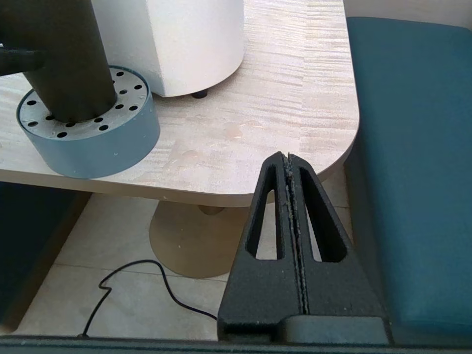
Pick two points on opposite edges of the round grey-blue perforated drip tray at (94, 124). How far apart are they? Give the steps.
Physical size ≈ 10.9 cm
Opposite edges: (33, 143), (153, 107)
Size in pixels = √((153 − 33)² + (143 − 107)²) = 125 px
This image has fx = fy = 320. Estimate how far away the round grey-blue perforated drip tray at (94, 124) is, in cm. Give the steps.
Distance from the camera = focal length × physical size / size in pixels = 320 × 10.9 / 125 = 27.9 cm
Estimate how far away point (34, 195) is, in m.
0.829
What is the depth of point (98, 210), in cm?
107.1
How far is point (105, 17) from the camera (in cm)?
29.7
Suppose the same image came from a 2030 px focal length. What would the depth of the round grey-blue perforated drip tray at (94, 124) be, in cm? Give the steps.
Distance from the camera = focal length × physical size / size in pixels = 2030 × 10.9 / 125 = 177.0 cm
